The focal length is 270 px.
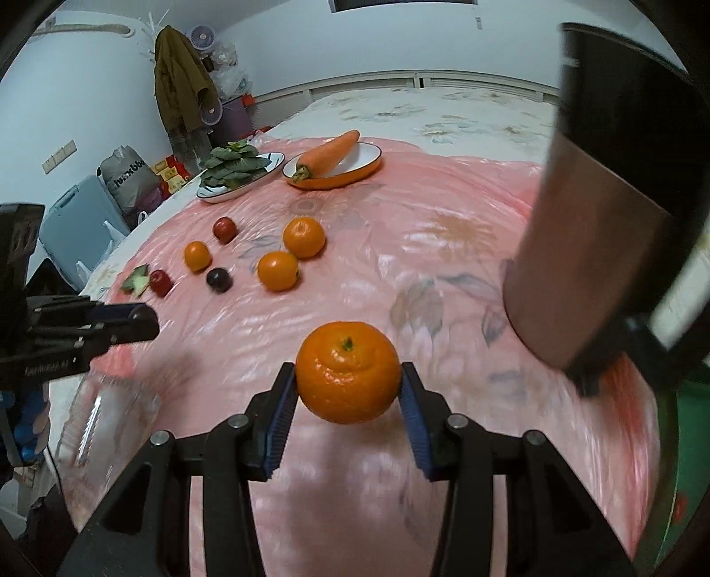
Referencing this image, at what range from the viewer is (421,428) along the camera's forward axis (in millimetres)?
77

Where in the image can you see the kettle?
[613,222]

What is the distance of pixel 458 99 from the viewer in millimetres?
756

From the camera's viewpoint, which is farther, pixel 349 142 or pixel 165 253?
pixel 349 142

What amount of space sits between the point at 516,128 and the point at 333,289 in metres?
0.669

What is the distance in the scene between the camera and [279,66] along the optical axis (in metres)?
1.429

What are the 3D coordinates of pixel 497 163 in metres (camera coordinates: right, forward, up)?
(0.240, 0.350, 0.215)

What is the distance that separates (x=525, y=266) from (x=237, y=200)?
0.419m

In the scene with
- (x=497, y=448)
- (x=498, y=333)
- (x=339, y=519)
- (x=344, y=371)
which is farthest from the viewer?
(x=498, y=333)

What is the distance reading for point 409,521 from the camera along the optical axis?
11.1 centimetres

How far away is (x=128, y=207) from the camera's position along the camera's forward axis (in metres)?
1.102

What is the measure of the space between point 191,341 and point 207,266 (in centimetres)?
11.9

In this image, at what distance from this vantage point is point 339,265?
264 mm

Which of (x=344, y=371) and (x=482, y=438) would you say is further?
(x=344, y=371)

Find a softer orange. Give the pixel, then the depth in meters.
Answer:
(349, 372), 0.095 meters

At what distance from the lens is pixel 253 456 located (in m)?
0.065

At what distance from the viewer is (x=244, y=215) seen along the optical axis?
1.209ft

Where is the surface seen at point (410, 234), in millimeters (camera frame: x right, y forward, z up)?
(66, 275, 67)

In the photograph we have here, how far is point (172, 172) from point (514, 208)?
6.472ft
